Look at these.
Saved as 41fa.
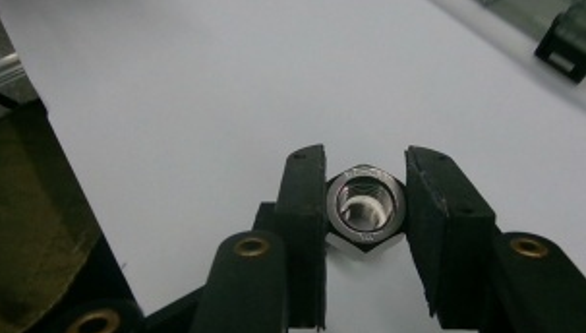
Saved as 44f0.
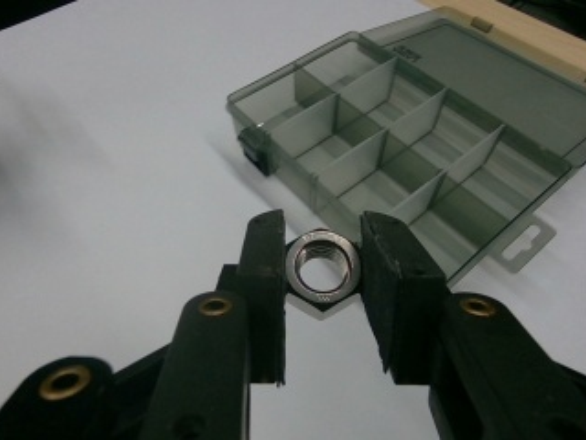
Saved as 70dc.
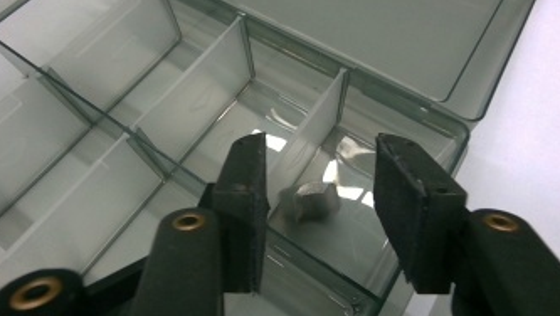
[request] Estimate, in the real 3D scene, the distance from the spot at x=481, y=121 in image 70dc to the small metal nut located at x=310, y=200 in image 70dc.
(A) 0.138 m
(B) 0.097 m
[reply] B
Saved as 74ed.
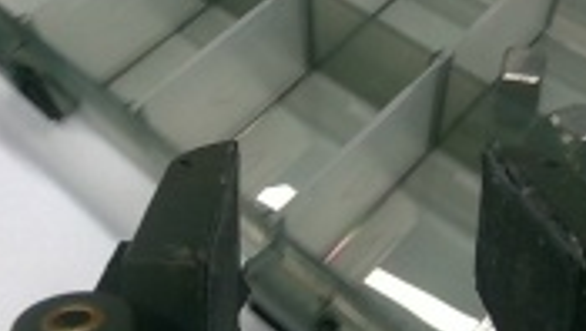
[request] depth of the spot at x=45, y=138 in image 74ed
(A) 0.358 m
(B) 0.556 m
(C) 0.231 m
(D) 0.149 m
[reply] C
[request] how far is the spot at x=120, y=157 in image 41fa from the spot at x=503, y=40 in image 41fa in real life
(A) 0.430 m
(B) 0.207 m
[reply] B
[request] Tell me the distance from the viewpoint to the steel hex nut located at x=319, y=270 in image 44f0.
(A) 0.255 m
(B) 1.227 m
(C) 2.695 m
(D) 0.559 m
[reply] A
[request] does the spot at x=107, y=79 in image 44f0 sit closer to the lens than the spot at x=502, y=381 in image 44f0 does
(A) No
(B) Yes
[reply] A
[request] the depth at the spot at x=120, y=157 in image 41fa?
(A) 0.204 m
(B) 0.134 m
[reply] A
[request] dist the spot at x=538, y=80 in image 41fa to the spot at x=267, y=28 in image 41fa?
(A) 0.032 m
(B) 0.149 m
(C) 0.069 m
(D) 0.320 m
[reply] B
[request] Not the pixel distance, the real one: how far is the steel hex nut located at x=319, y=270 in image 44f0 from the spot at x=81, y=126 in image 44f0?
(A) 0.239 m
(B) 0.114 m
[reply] A
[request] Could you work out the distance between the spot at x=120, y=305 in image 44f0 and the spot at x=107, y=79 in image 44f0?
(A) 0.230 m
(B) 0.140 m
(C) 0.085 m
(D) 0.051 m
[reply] A
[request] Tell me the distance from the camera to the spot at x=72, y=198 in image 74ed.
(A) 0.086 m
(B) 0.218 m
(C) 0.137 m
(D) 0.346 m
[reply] B
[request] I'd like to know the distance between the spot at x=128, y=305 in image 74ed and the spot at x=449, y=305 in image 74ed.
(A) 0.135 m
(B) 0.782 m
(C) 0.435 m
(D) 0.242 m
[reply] A
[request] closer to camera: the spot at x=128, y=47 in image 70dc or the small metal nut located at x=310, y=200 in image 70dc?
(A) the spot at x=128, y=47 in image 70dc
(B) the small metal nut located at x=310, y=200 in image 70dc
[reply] B
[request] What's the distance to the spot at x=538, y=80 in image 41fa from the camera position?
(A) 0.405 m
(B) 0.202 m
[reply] B
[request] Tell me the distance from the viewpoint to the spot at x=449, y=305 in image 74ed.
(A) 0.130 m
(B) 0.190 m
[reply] B
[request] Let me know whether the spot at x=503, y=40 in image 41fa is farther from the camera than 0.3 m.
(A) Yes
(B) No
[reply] B
